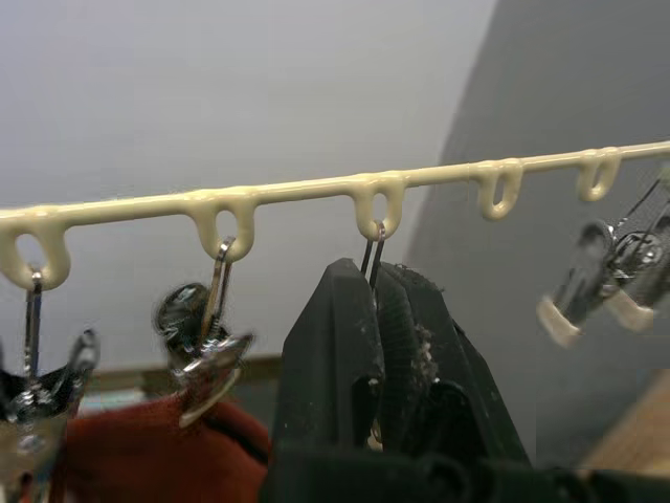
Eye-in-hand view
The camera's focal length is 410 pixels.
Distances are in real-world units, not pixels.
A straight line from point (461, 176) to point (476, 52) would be 794 mm long.
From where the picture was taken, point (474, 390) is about 64 mm away.
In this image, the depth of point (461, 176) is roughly 122 mm.
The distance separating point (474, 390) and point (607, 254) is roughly 114 mm.
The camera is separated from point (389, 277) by 87 mm.
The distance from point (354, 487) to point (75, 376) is 99 mm.
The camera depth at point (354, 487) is 46 mm.
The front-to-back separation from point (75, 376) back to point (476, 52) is 674 mm.
